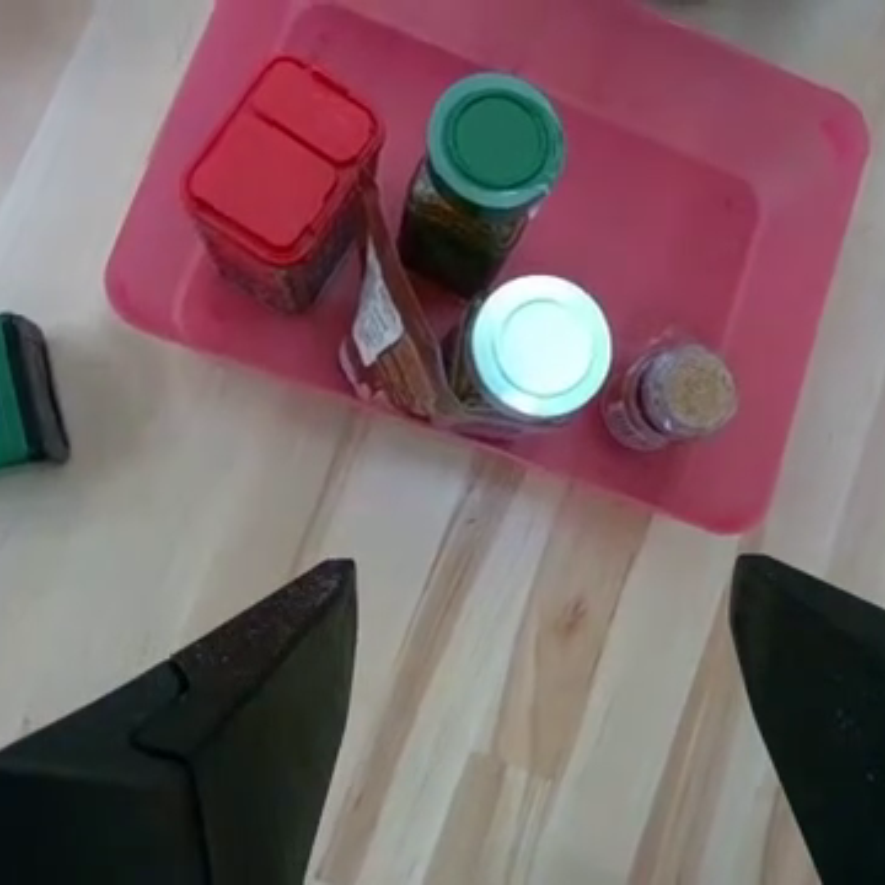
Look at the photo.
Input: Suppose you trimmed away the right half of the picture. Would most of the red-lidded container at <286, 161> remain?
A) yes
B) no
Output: A) yes
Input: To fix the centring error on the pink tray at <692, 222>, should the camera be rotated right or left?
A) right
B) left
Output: A) right
